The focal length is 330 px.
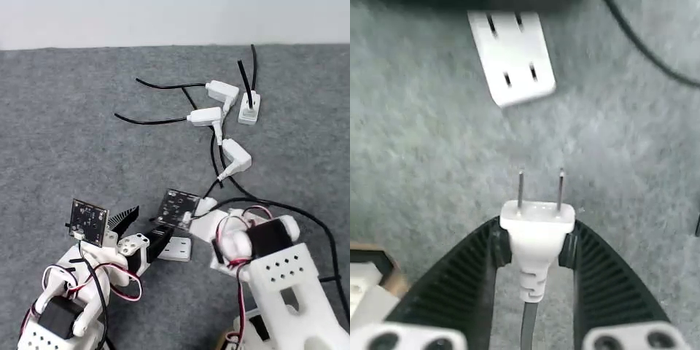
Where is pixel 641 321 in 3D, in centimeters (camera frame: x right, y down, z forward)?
(2.8, 3.5, 7.6)

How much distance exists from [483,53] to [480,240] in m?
0.083

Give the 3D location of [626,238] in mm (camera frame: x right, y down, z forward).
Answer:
(64, 40, 203)

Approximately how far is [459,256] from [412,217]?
96 millimetres

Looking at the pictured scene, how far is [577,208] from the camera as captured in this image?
0.194 metres

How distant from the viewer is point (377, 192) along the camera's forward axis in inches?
7.20

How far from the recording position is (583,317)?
0.263 ft

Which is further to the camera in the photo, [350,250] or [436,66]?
[350,250]

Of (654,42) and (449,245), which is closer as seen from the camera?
(654,42)

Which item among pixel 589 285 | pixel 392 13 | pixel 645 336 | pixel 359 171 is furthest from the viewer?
pixel 359 171

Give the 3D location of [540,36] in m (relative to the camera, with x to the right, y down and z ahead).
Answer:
(0.007, -0.061, 0.146)

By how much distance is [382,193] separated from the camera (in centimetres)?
18.3

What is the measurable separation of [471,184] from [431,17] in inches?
3.32

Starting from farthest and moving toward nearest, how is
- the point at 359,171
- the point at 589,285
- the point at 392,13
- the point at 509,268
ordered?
1. the point at 509,268
2. the point at 359,171
3. the point at 392,13
4. the point at 589,285

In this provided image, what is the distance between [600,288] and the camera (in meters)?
0.089

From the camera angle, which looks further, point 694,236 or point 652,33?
point 694,236

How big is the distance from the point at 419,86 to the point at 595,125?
0.304 ft

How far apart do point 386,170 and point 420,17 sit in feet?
0.255

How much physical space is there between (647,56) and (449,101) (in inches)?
4.15

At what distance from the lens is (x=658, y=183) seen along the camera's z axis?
19.3cm

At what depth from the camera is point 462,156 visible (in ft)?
0.589

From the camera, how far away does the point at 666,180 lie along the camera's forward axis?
0.192 meters

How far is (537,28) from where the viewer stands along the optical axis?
14.5cm
